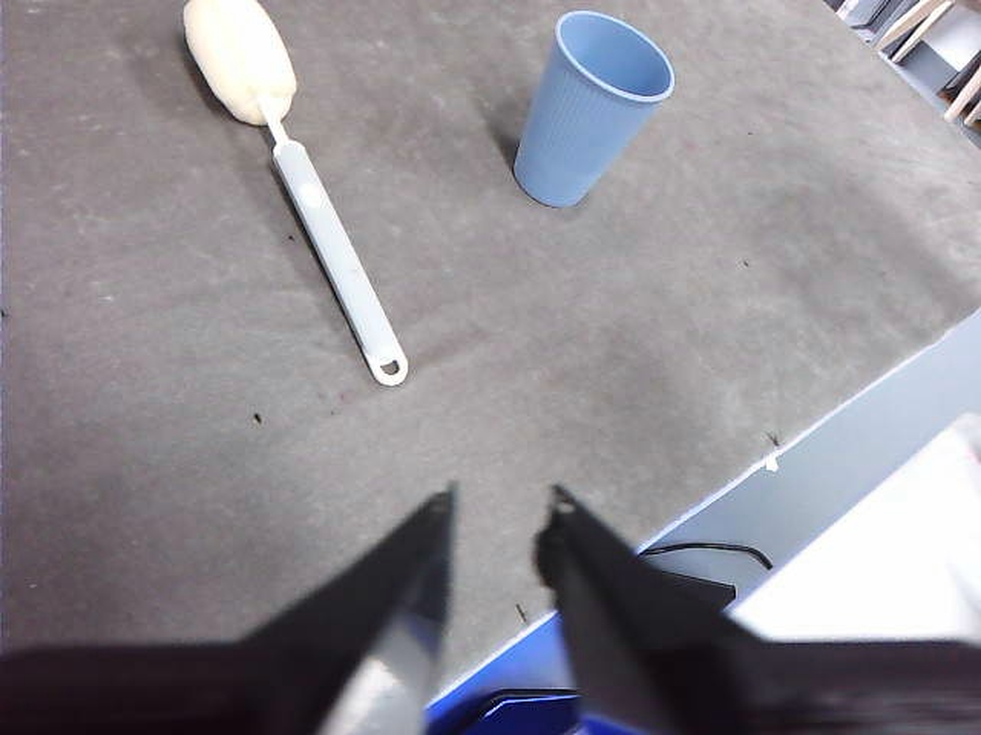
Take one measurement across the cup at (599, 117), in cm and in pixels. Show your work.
Real span ≈ 7.0 cm
Endpoints: (533, 96), (637, 129)
Apparent span = sqrt((637 - 533)^2 + (129 - 96)^2) = 109 px
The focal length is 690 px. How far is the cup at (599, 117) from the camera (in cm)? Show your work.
Depth = focal length * real span / apparent span = 690 * 7.0 / 109 = 44.3 cm
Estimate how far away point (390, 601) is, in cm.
8.8
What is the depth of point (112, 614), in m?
0.275
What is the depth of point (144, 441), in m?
0.314
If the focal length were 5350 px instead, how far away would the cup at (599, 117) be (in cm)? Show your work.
Depth = focal length * real span / apparent span = 5350 * 7.0 / 109 = 343.6 cm
